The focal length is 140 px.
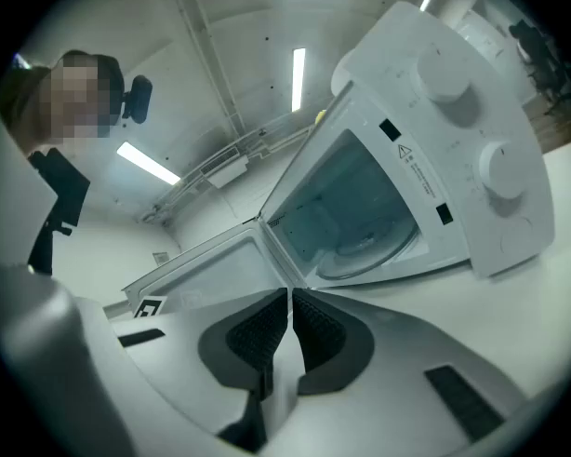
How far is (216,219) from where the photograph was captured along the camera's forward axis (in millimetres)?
3228

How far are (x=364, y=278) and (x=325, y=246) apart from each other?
0.748 ft

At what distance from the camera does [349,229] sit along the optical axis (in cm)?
47.1

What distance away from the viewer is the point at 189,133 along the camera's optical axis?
1950mm

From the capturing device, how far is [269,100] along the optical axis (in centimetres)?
230.3

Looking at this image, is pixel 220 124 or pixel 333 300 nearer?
pixel 333 300

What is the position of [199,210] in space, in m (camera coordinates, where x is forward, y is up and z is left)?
(3.232, 0.436, 2.179)

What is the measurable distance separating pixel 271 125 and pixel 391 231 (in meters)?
3.239

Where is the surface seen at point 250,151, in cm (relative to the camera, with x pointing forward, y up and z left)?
(287.7, 173.9, 79.7)

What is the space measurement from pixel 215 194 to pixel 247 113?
2.004m

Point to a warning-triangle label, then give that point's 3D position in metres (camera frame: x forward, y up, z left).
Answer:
(411, 165), at (0.103, 0.063, -0.125)

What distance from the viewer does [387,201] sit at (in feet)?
1.114

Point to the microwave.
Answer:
(456,129)

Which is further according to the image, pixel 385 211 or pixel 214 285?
pixel 385 211

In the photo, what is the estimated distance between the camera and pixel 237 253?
32.0 cm

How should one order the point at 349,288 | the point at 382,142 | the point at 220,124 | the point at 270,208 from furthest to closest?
the point at 220,124, the point at 270,208, the point at 349,288, the point at 382,142

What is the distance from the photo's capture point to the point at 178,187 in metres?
2.613

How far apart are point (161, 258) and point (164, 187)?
1542mm

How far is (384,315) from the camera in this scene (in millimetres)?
58
